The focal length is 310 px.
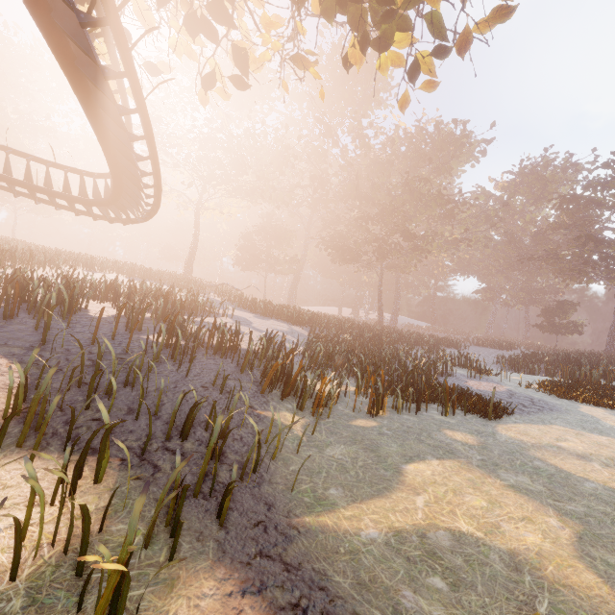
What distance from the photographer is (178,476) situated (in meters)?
3.35

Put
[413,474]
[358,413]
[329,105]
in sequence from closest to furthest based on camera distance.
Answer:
[413,474]
[358,413]
[329,105]

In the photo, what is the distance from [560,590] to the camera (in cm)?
342

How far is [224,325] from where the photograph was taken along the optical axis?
1015 centimetres

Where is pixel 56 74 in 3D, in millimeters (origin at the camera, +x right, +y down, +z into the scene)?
(-50180, -46534, 61406)

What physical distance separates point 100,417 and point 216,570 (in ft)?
10.3

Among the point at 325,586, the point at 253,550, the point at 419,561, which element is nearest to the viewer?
the point at 325,586

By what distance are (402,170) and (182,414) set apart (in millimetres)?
49596

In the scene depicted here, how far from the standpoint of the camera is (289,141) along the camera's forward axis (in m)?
49.6

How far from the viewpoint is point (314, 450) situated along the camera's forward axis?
19.7ft

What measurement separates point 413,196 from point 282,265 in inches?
811

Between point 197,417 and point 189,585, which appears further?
point 197,417

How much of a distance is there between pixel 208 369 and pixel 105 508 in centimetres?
510

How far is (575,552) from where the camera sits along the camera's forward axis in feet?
13.3

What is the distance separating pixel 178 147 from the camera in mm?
28109

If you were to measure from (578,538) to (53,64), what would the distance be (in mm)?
93298

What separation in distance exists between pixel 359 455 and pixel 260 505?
109 inches

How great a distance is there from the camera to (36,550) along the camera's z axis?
2.65 meters

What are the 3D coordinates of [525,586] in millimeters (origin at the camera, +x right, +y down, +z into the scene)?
(2429, 3115, 3432)

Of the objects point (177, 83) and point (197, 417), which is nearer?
point (197, 417)

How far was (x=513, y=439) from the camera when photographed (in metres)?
7.98

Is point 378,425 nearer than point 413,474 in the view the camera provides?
No

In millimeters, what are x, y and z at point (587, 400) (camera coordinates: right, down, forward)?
(11835, 3918, 12992)
